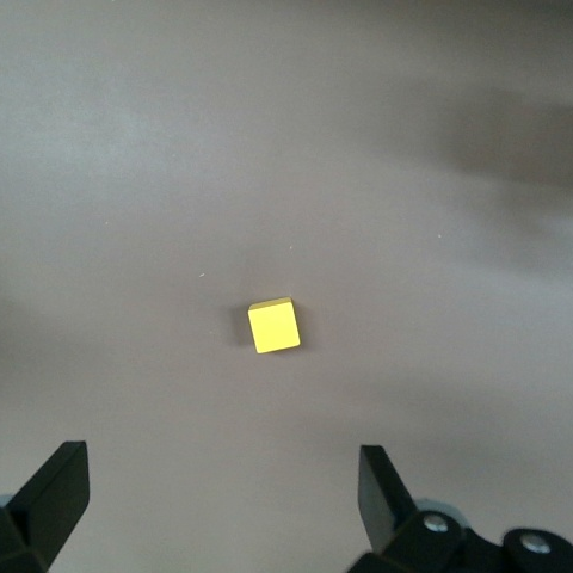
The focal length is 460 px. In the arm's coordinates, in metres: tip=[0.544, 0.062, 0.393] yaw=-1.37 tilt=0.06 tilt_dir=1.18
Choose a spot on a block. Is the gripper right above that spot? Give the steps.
Block: at (273, 326)
Where the gripper would land: (262, 316)
Error right in the image ≈ 0.012 m
Error up in the image ≈ -0.011 m
Image right, in the arm's axes = (cos(yaw), sin(yaw)) = (cos(-1.37), sin(-1.37)) = (0.199, -0.980)
Image up, in the arm's axes = (-sin(yaw), cos(yaw)) = (0.980, 0.199)
Move = error right × image right + error up × image up = 0.012 × (0.199, -0.980) + (-0.011) × (0.980, 0.199) = (-0.008, -0.014) m
Goal = tip + move = (0.544, 0.062) + (-0.008, -0.014) = (0.536, 0.048) m
Distance to move = √((-0.008)² + (-0.014)²) = 0.016 m
Lined up (within 0.02 m)? 0.016 < 0.02, so yes
